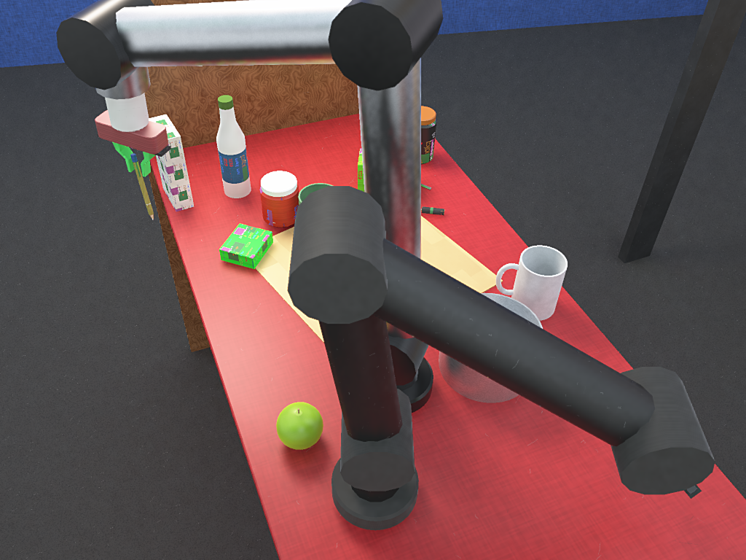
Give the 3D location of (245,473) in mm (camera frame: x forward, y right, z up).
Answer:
(1891, -342, -520)

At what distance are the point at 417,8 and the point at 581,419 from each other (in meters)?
0.474

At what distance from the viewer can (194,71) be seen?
160.0 cm

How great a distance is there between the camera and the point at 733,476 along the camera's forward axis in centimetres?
191.7

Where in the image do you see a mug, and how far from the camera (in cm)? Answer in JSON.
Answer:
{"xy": [534, 284], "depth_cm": 126.7}

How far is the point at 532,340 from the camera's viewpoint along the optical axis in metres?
0.738

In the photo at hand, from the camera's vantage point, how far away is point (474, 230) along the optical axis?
1.515 m

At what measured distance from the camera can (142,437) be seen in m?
1.965

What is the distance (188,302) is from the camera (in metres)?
2.052

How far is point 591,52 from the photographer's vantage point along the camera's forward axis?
3.741 meters

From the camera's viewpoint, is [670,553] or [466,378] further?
[466,378]

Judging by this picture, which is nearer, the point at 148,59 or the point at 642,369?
the point at 642,369

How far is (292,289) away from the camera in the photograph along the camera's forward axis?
69.2 centimetres

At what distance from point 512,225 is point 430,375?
159.7cm

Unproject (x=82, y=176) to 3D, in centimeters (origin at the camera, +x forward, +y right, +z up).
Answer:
(284.0, -117.2, 41.6)

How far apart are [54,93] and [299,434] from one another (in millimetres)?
2858

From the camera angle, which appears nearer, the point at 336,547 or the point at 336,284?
the point at 336,284

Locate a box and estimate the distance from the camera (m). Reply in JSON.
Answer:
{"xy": [174, 168], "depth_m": 1.467}

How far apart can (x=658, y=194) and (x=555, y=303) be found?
122.7 cm
